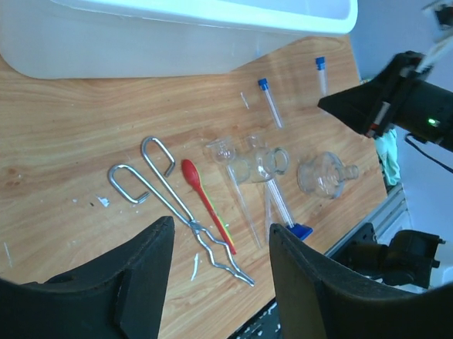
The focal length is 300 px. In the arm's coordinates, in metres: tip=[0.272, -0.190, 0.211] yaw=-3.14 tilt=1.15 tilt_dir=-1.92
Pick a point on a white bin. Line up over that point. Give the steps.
White bin: pixel (48, 38)
Going straight down, the gripper lands at: (102, 228)
Error right in the image: about -0.076 m
Error up in the image: about 0.127 m
Image right, in the arm's axes = (cos(yaw), sin(yaw)) = (cos(-3.14), sin(-3.14)) = (-1.000, -0.002)
Image up, in the arm's axes = (-sin(yaw), cos(yaw)) = (0.002, -1.000)
Move = error right * image right + error up * image up = -0.076 * (-1.000, -0.002) + 0.127 * (0.002, -1.000) = (0.076, -0.127) m
New position = tip + move = (0.272, -0.190) + (0.076, -0.127) = (0.348, -0.317) m
Distance to move = sqrt(0.076^2 + (-0.127)^2) = 0.148 m
Lined up before the move (within 0.02 m)? 0.148 >= 0.02, so no
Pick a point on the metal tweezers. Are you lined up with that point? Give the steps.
Metal tweezers: pixel (197, 229)
Going straight down, the gripper lands at: (102, 228)
Error right in the image: about 0.115 m
Error up in the image: about 0.003 m
Image right, in the arm's axes = (cos(yaw), sin(yaw)) = (cos(-3.14), sin(-3.14)) = (-1.000, -0.002)
Image up, in the arm's axes = (-sin(yaw), cos(yaw)) = (0.002, -1.000)
Move = error right * image right + error up * image up = 0.115 * (-1.000, -0.002) + 0.003 * (0.002, -1.000) = (-0.115, -0.003) m
New position = tip + move = (0.272, -0.190) + (-0.115, -0.003) = (0.157, -0.193) m
Distance to move = sqrt((-0.115)^2 + (-0.003)^2) = 0.115 m
Lined up (within 0.02 m)? 0.115 >= 0.02, so no
